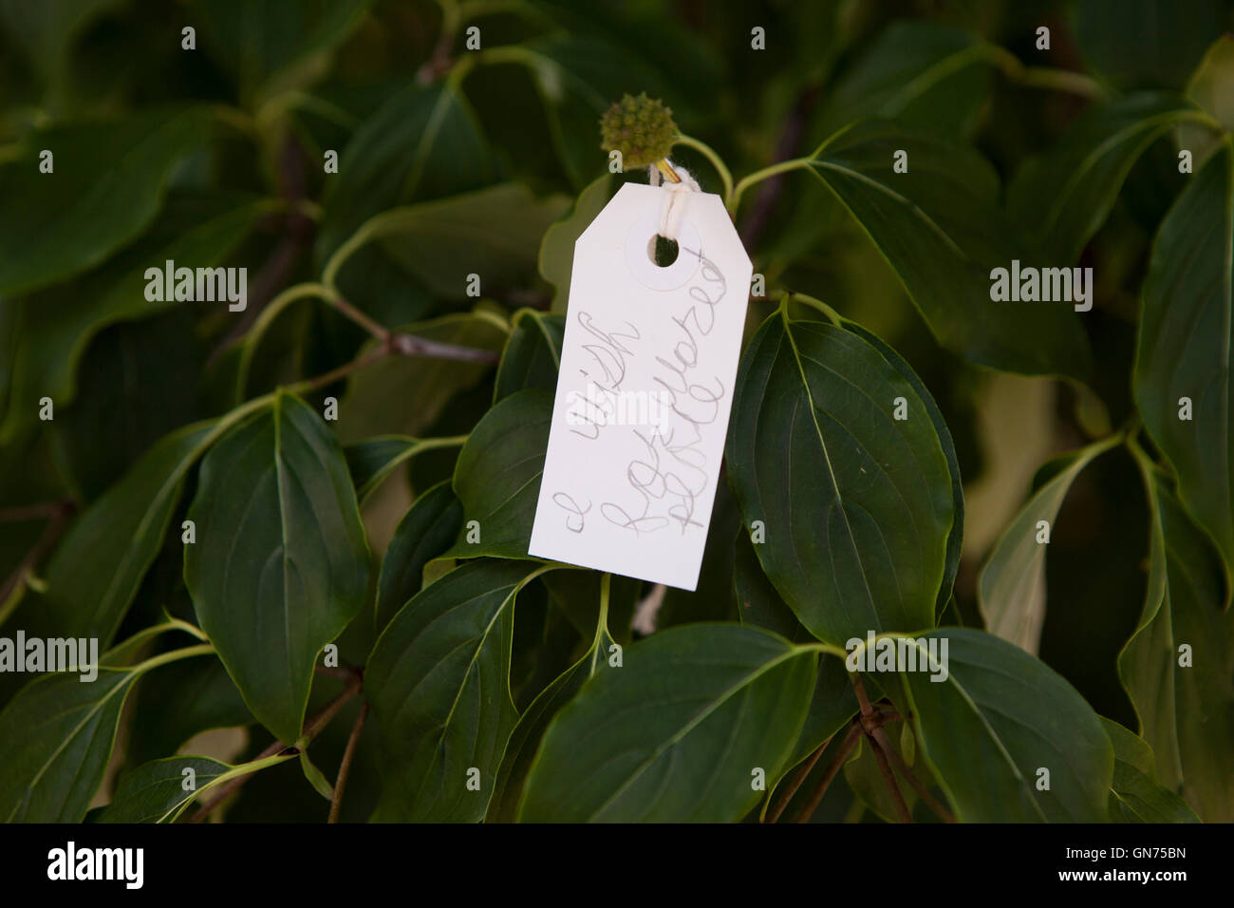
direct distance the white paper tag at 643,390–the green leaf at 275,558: 9.5 cm
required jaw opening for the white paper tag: 3.7 cm
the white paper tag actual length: 8.1 cm
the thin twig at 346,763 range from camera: 27.0 cm
